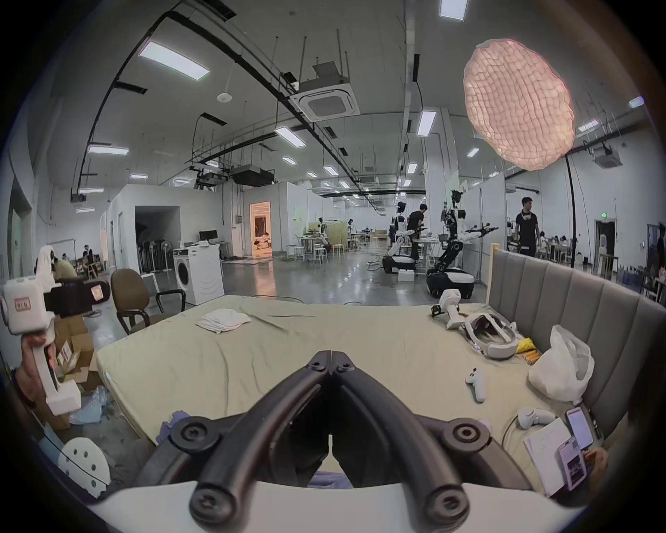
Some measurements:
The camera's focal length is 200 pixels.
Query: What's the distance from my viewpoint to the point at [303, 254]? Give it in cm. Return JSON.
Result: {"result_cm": 663.1}
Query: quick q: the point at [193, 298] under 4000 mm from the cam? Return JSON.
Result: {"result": true}
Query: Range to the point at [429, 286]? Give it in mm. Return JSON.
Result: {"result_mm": 2624}
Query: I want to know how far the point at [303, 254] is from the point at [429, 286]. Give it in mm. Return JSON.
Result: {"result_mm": 4722}
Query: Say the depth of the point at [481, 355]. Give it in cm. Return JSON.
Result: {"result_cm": 57.0}
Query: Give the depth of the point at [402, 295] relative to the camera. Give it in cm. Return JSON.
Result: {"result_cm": 281.0}
